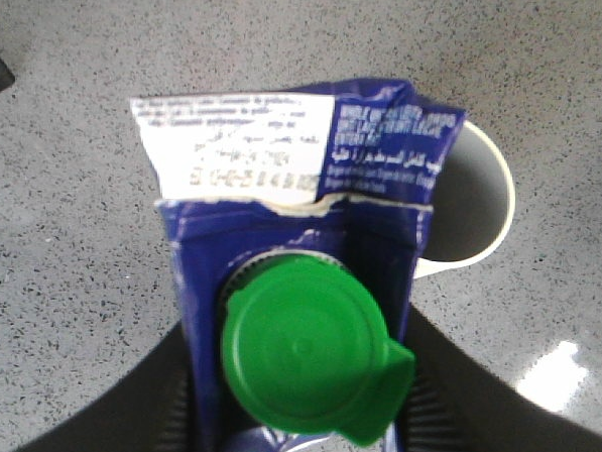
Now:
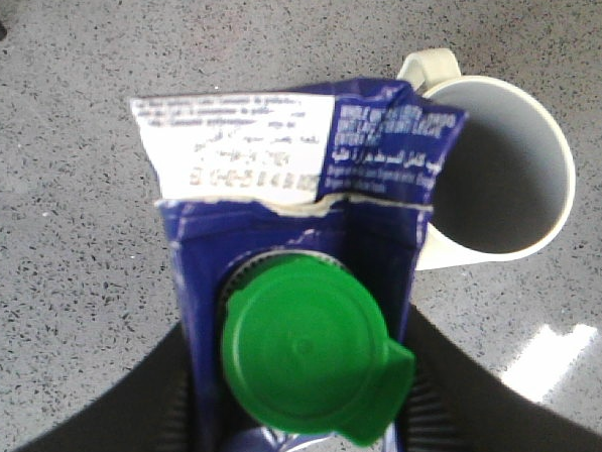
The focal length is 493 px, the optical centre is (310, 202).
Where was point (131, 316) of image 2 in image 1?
[126, 331]
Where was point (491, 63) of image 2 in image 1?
[452, 95]
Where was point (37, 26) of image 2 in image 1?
[42, 73]
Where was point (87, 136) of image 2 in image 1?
[86, 169]
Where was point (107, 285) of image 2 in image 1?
[104, 303]
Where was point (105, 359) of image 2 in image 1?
[102, 372]
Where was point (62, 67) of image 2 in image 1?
[64, 108]
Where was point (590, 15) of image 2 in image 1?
[542, 50]
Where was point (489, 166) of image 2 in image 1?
[446, 187]
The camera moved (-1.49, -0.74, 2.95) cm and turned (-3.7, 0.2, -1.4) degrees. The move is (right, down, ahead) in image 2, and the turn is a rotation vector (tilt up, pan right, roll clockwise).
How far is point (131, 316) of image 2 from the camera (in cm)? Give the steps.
Match in image 1: (126, 331)
Lens distortion: small
Without the rotation = (126, 331) rotated by (3.7, -0.2, 1.4) degrees = (124, 293)
Parallax in y = 293 - 316 = -23 px
Pixels from centre = 293 - 202 = 91 px
Depth = (focal length · move down - pixels from centre · move ahead) / parallax = (493 · (-0.74) - 91 · 2.95) / (-23) = (-364.82 - 268.45) / (-23) = -633.27 / (-23) = 27.5 cm
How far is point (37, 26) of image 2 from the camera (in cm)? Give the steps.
Match in image 1: (42, 73)
Lens distortion: small
Without the rotation = (42, 73) rotated by (3.7, -0.2, 1.4) degrees = (38, 31)
Parallax in y = 31 - 26 = 5 px, too small to triangulate
Estimated depth ≈ 30.2 cm
